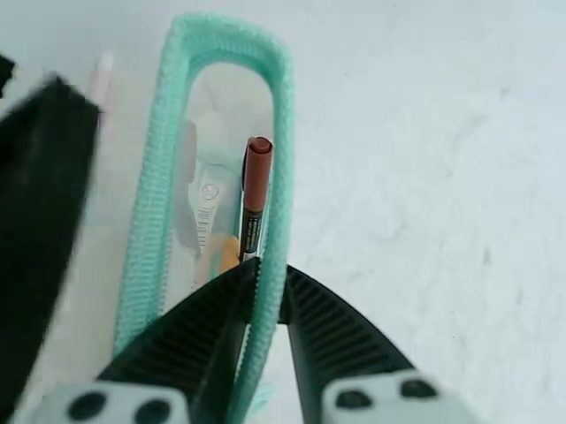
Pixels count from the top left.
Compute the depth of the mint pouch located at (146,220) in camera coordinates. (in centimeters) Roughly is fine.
About 12 centimeters

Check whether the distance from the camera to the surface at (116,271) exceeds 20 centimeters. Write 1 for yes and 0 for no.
1

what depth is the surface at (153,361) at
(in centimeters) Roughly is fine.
About 9 centimeters

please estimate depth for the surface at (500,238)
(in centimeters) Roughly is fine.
About 29 centimeters

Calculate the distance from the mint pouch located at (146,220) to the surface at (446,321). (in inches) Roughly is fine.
About 10 inches

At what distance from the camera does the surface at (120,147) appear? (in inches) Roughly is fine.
About 12 inches

